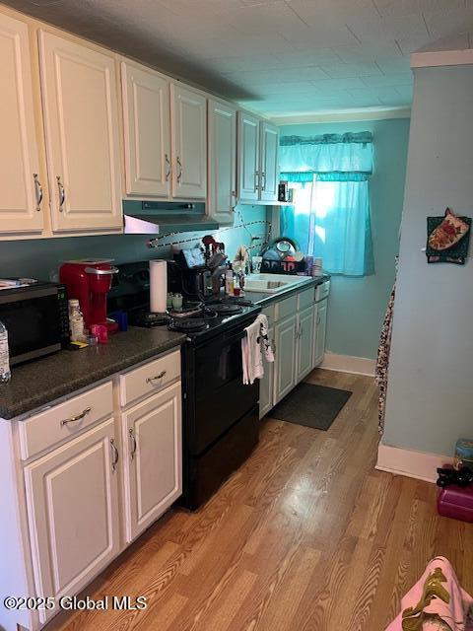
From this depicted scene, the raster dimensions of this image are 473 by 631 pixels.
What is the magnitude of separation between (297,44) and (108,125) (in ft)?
3.29

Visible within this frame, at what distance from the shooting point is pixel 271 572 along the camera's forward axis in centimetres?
205

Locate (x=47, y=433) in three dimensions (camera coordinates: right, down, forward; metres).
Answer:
(-0.61, 0.38, 1.54)

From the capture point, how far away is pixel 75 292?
6.95 feet

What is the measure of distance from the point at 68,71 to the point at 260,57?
1.09 meters

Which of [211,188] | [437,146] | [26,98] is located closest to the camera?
[26,98]

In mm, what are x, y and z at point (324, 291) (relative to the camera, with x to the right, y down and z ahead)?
(797, -218, 4289)

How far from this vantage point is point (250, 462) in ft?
9.53

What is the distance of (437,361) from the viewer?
2.65 meters

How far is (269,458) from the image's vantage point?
2955 mm

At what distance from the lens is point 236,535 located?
7.43 feet

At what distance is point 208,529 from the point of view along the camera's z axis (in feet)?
7.55

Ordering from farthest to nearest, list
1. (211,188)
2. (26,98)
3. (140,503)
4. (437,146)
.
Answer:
(211,188) → (437,146) → (140,503) → (26,98)

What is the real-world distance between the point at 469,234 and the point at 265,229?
2.37 metres

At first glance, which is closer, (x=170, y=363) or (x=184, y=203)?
(x=170, y=363)

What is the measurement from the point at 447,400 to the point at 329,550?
1.09 meters

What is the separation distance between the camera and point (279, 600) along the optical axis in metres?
1.90

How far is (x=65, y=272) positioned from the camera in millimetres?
2129

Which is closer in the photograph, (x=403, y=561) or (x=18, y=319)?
(x=18, y=319)

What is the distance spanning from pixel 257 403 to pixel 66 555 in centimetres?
152

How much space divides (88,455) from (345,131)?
3553 mm

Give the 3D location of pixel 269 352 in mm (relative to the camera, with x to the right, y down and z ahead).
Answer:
(203, 228, 2924)
